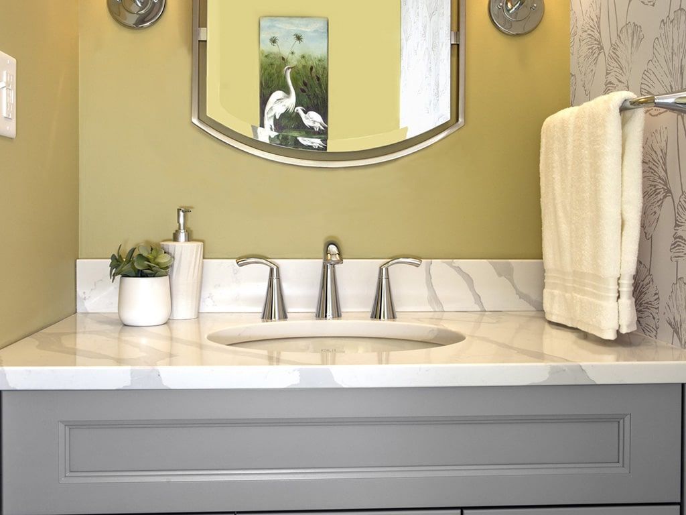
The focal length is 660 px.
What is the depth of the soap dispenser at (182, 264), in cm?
135.1
